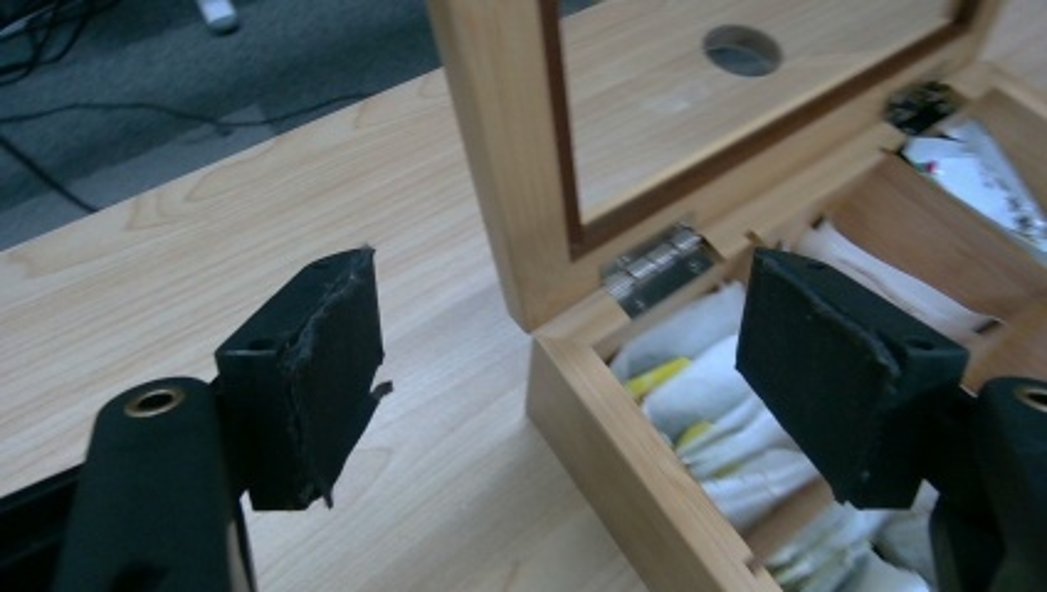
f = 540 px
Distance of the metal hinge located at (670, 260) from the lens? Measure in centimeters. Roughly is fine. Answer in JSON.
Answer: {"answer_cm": 17}
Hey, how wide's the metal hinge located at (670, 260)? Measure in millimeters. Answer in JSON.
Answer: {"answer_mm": 17}
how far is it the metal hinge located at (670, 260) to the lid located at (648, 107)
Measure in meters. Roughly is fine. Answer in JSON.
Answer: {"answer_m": 0.17}
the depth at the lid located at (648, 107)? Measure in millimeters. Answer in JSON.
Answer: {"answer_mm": 308}
